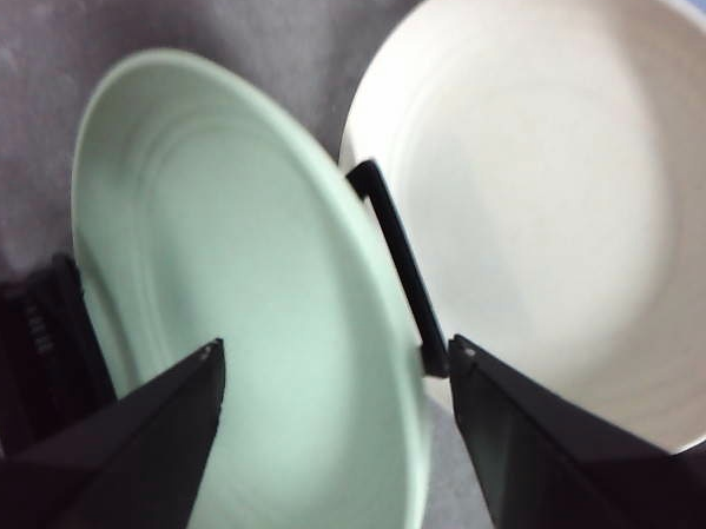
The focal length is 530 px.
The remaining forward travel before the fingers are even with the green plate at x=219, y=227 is 7.3 cm.
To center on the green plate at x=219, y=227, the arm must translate left.
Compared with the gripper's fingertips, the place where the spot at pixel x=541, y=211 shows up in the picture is higher.
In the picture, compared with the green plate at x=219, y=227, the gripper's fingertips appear lower.
